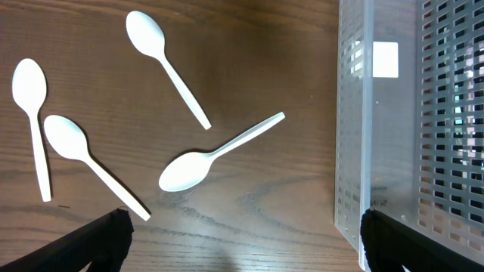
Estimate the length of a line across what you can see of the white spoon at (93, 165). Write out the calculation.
Real size ≈ 16.9 cm
Edge pixels: (46, 118), (147, 219)
Size in pixels = sqrt((147 - 46)^2 + (219 - 118)^2) = 143 px
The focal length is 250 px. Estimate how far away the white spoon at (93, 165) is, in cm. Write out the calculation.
Distance = focal length * real size / size in pixels = 250 * 16.9 / 143 = 29.5 cm
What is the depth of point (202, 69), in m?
0.298
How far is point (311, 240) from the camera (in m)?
0.305
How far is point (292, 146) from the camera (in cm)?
30.4
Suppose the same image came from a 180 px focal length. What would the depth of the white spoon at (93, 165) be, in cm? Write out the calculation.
Distance = focal length * real size / size in pixels = 180 * 16.9 / 143 = 21.3 cm
